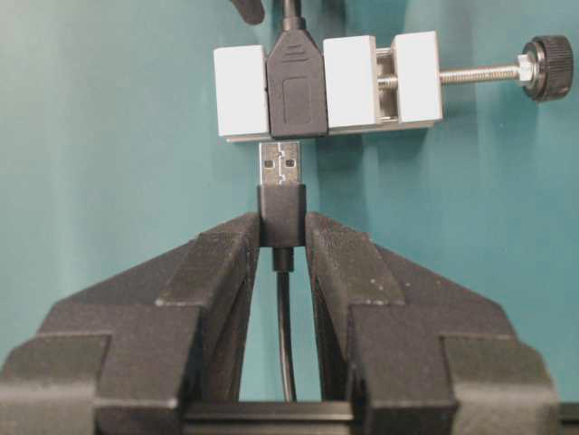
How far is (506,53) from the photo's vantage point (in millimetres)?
180

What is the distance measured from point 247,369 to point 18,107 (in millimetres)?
111

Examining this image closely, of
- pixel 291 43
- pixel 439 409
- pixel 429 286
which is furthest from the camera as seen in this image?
pixel 291 43

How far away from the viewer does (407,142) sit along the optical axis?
18.3 centimetres

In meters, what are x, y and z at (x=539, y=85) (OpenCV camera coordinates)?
(0.071, -0.039, 0.165)

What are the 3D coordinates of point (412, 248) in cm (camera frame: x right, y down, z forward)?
(4.0, 0.7, 18.5)

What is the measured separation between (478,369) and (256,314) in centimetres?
12.1

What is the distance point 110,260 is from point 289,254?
0.198 ft

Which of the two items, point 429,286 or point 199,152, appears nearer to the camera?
point 429,286

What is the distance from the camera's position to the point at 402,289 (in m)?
0.092

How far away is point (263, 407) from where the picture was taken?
75 mm

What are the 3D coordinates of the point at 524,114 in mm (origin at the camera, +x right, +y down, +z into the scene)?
(73, -34, 181)

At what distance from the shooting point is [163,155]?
0.610ft

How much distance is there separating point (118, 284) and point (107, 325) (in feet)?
0.049

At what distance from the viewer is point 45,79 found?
0.609 feet

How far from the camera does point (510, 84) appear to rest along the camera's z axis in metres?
0.181

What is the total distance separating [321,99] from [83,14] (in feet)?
0.270

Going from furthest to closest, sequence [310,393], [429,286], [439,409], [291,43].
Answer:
[310,393] → [291,43] → [429,286] → [439,409]

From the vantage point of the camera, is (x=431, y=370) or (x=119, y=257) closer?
(x=431, y=370)

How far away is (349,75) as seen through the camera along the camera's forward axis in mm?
162

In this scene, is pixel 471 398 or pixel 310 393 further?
pixel 310 393

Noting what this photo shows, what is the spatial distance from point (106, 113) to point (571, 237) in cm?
15.1

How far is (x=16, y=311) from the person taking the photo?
190mm
